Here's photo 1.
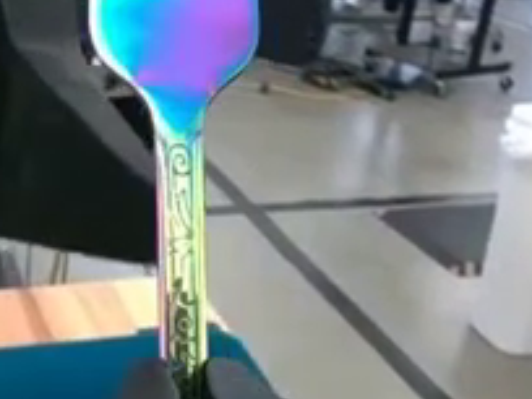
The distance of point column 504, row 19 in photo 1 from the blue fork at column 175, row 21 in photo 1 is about 6.26 meters.
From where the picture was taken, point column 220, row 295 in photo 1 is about 2.44 meters away.
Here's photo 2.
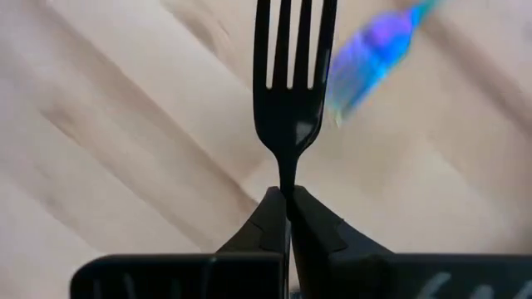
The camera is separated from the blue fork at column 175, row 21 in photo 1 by 0.11 meters.
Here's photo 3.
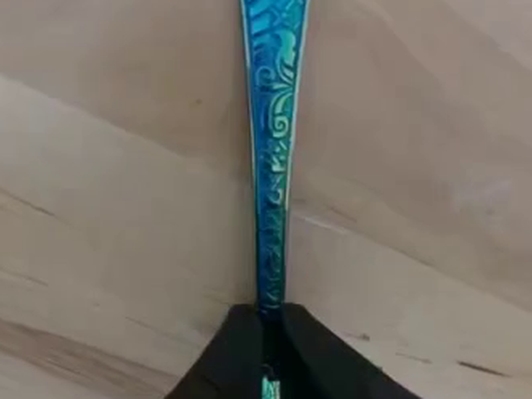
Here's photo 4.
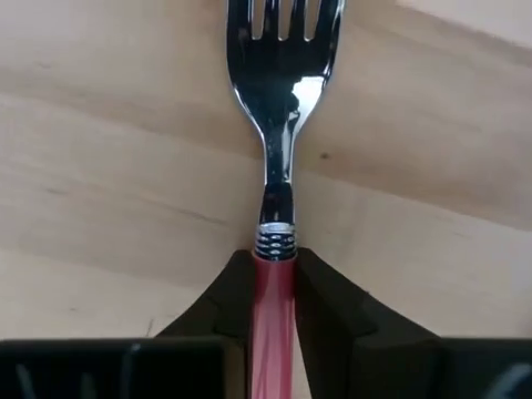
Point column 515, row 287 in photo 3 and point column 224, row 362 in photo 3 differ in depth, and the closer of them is point column 224, row 362 in photo 3.
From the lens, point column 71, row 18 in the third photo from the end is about 0.14 meters away.
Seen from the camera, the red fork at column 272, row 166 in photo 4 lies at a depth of 0.08 meters.
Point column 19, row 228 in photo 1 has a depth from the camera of 0.16 meters.
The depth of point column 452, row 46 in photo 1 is 5.32 meters.
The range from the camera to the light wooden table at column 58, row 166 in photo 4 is 0.08 meters.
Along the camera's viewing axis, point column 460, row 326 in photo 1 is 2.48 meters out.
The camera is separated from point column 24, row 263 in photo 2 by 0.17 meters.
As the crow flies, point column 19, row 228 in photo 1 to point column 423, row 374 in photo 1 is 2.15 meters.
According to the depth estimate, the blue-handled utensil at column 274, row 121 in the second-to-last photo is 0.09 meters from the camera.
